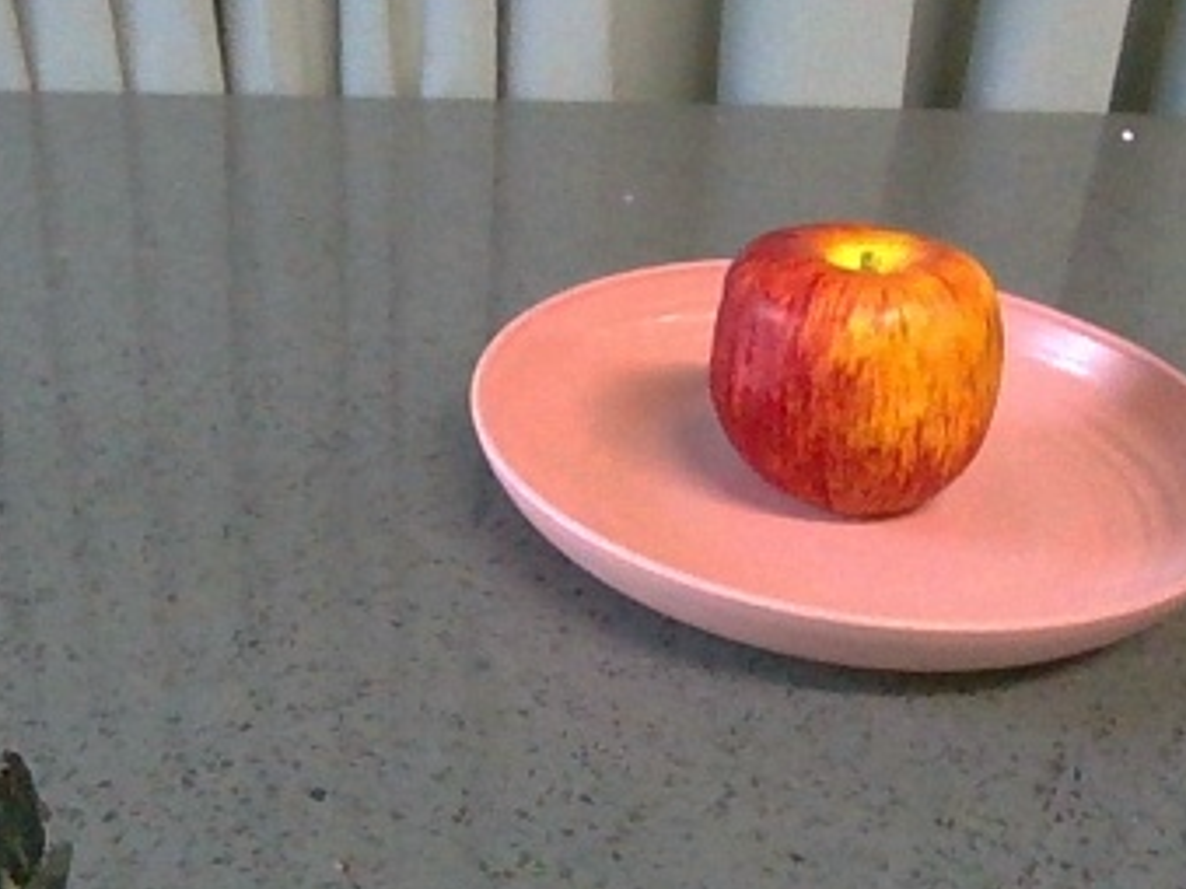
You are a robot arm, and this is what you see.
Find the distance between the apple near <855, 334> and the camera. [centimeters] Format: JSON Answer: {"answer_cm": 31.7}
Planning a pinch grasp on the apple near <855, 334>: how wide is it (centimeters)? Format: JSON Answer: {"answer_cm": 6.8}
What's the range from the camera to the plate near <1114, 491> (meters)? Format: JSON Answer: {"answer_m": 0.358}
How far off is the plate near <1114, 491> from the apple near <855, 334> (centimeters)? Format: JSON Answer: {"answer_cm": 9.5}
